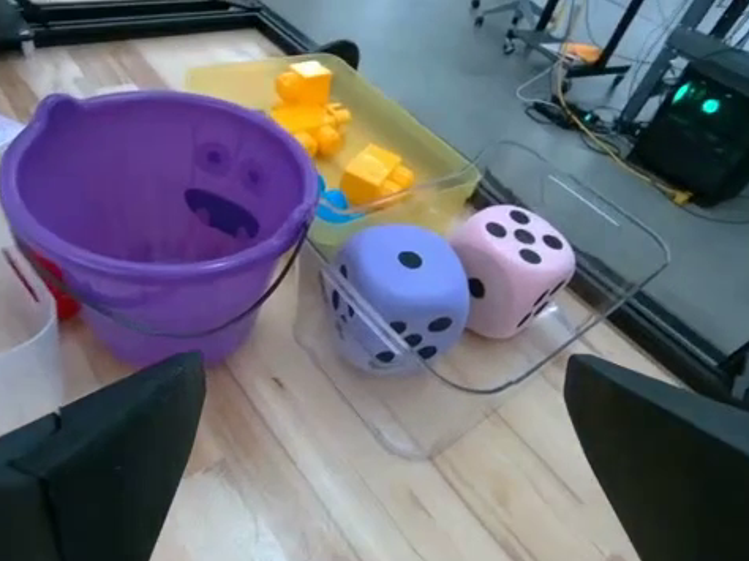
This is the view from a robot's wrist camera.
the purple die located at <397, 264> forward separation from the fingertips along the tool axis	230 millimetres
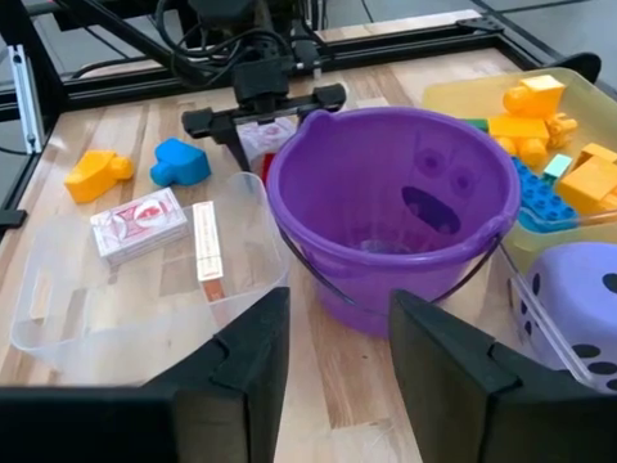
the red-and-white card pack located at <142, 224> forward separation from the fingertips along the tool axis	316 millimetres
